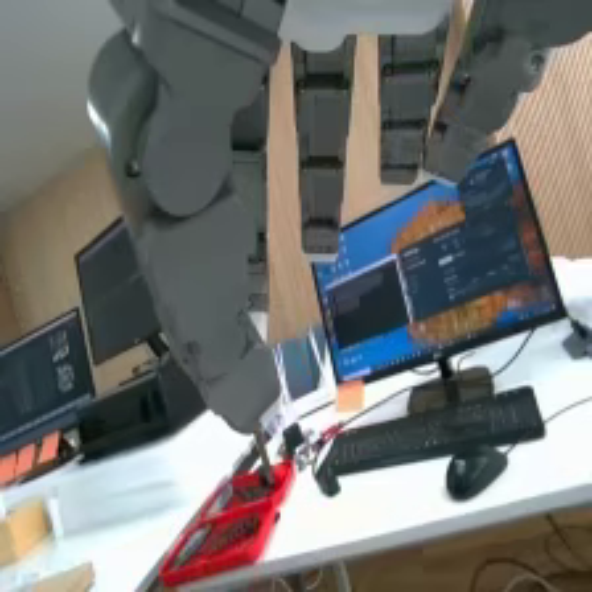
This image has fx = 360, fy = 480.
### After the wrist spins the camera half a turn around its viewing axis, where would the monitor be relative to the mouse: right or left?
right

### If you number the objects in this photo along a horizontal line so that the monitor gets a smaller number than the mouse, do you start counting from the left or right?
left

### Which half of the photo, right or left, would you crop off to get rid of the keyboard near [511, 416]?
right

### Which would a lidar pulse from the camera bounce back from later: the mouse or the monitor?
the monitor

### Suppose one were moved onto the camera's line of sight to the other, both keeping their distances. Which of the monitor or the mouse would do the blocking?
the mouse

